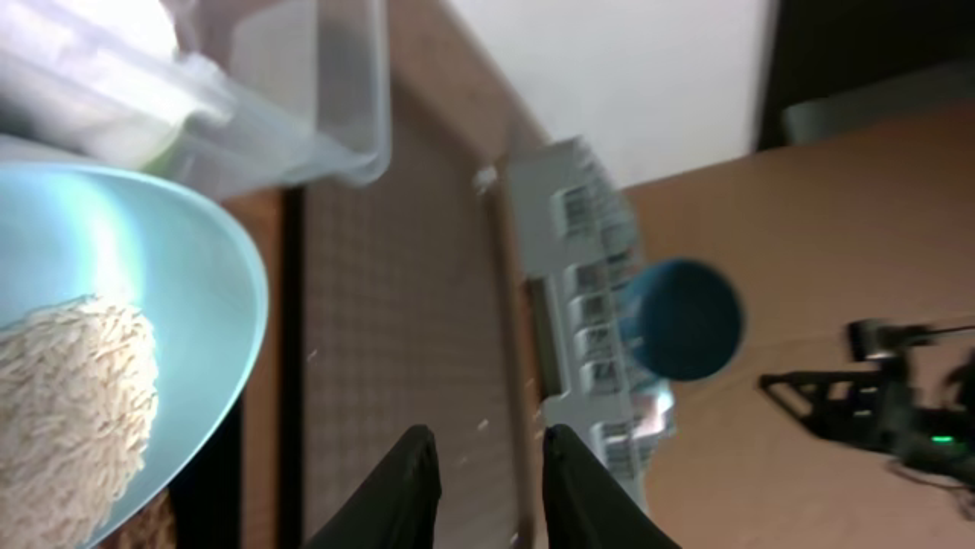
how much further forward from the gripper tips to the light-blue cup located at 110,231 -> Roughly 8.9 centimeters
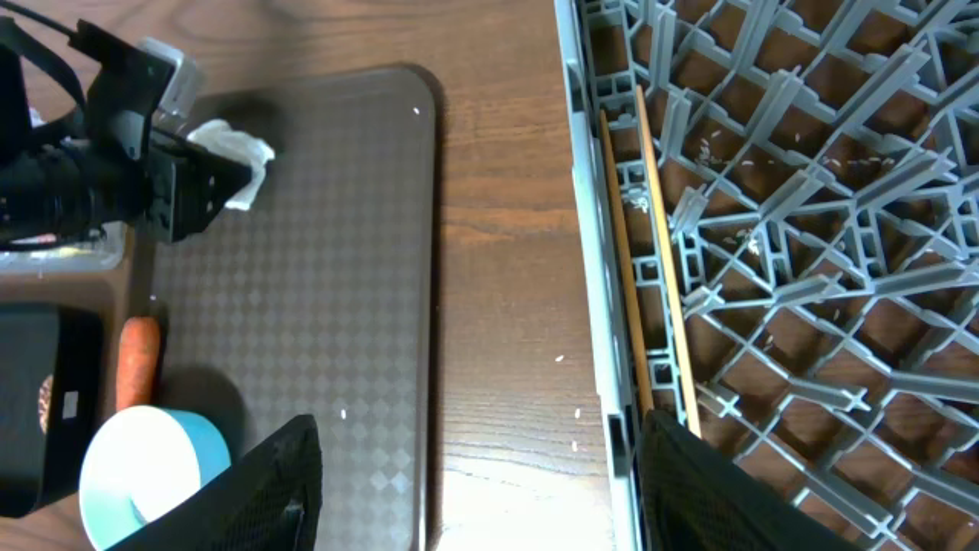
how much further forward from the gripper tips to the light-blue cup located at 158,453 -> Roughly 23.9 centimeters
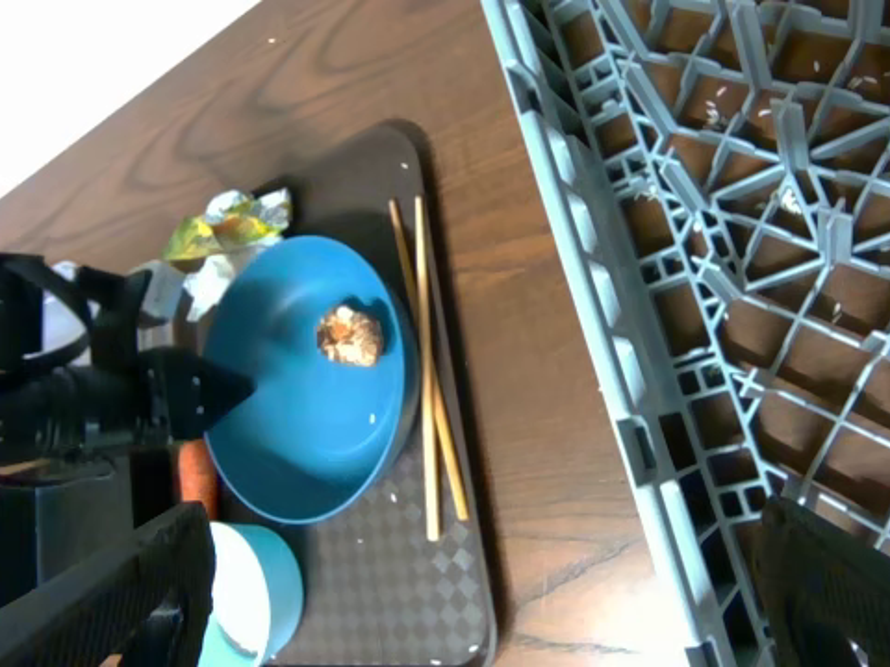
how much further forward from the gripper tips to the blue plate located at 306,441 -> Roughly 32.7 centimeters
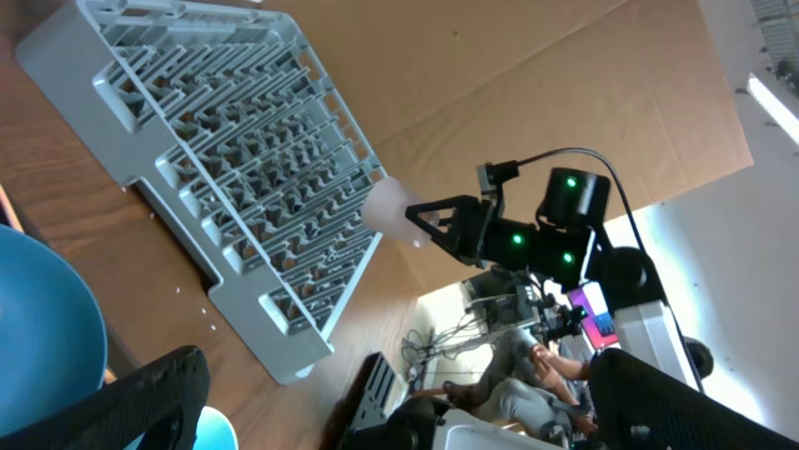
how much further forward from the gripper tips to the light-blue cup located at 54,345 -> Roughly 17.9 centimeters
